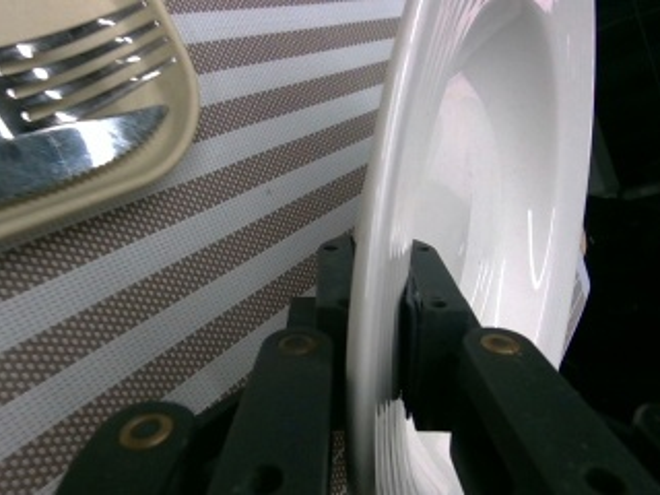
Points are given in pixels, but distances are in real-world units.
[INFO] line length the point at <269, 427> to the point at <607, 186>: 171.0 centimetres
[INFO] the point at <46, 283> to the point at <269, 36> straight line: 13.2 centimetres
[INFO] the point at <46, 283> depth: 11.9 centimetres
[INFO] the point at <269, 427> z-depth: 5.5 centimetres
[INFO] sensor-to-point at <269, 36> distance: 19.0 centimetres
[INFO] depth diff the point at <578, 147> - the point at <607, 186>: -127.8 centimetres
